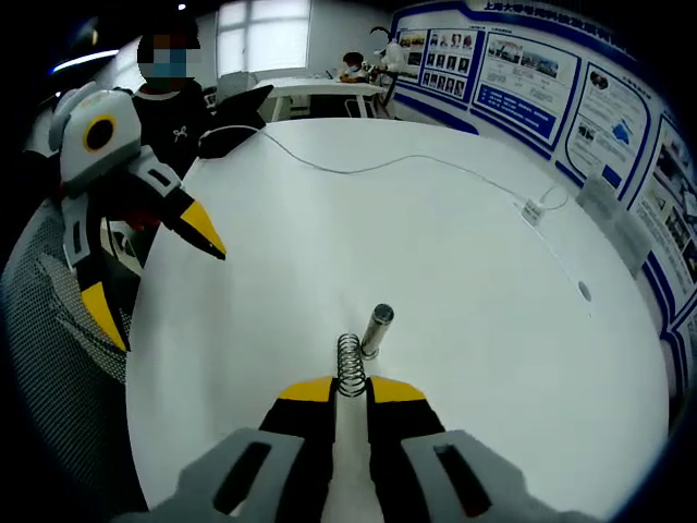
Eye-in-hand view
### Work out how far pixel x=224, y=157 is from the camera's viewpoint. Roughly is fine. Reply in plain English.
The depth of pixel x=224, y=157 is 36 cm.

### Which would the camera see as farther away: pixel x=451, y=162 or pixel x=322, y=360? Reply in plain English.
When pixel x=451, y=162 and pixel x=322, y=360 are compared by camera distance, the farther is pixel x=451, y=162.

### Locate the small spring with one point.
x=350, y=366

